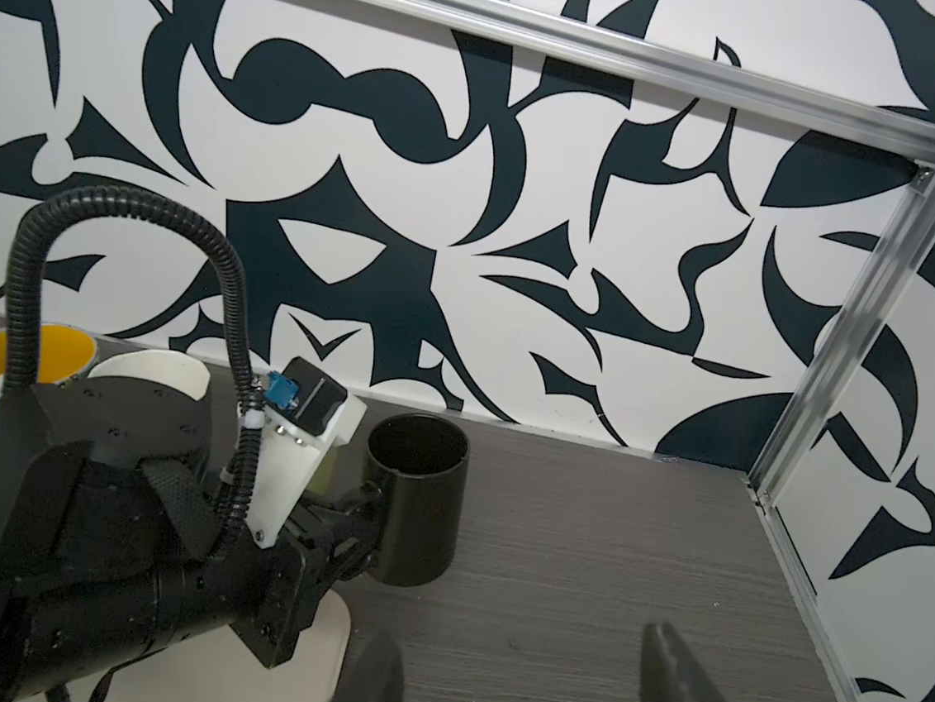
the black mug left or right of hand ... Left.
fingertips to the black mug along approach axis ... 351 millimeters.
